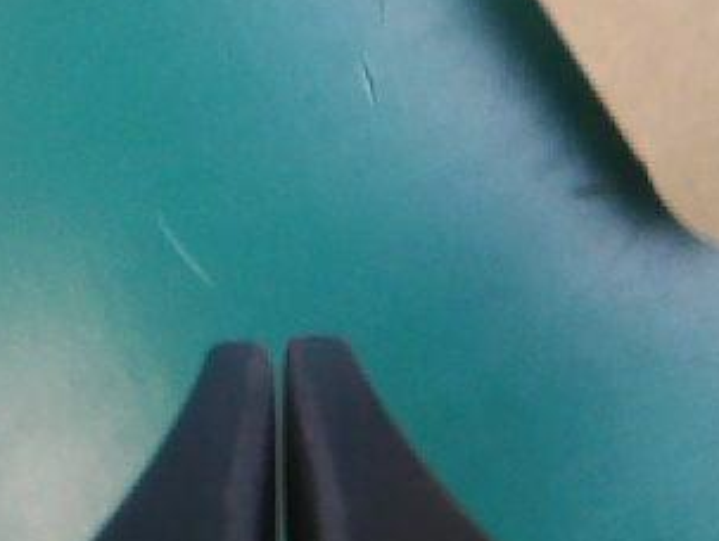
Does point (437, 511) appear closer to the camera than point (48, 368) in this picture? Yes.
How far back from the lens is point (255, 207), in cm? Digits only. 24.9
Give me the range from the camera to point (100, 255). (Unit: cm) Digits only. 25.2
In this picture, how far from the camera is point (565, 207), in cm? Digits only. 24.4
